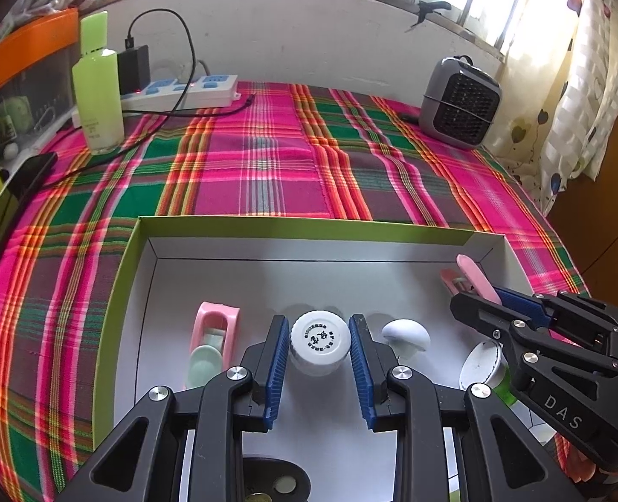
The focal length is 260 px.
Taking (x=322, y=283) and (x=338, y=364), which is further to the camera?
(x=322, y=283)

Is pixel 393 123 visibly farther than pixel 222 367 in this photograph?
Yes

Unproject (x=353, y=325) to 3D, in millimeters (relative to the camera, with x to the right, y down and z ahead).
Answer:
(20, 33, 112)

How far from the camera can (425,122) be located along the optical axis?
0.32 metres

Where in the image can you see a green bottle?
(98, 90)

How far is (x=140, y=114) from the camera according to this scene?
10.07 inches

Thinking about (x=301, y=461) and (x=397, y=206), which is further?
(x=397, y=206)

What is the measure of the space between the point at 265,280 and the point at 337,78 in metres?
0.47

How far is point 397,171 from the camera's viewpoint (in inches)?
9.44

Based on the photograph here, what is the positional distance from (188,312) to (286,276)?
0.06 metres

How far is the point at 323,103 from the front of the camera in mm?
339

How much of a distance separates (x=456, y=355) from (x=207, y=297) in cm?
14.8

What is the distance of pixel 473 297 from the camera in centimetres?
12.5

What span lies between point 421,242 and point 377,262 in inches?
1.22

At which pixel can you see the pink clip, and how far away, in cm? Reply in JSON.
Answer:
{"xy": [474, 274], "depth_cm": 13.6}

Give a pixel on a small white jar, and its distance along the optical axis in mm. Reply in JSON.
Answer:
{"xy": [320, 341], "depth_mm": 110}

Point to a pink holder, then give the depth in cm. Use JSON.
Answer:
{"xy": [214, 341], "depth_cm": 10.0}

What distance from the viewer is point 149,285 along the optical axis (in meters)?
0.13

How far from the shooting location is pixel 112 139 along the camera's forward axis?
0.20m

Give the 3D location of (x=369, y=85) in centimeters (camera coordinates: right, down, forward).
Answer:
(12.2, -34.5, 46.1)

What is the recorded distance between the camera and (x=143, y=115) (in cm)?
25.4
